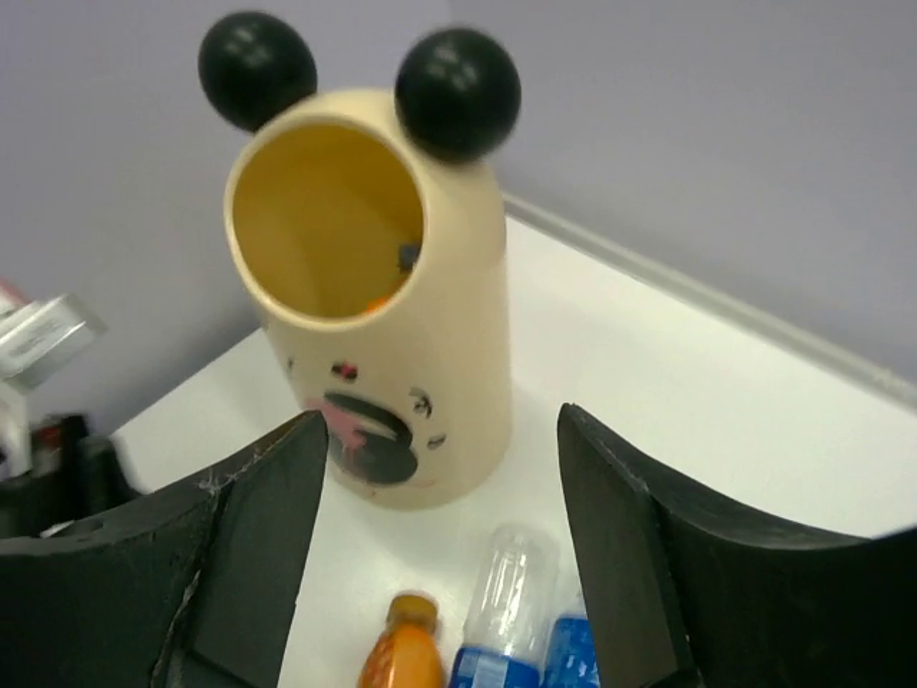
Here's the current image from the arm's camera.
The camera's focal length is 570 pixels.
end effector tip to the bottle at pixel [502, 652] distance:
12 in
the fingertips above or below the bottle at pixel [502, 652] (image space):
above
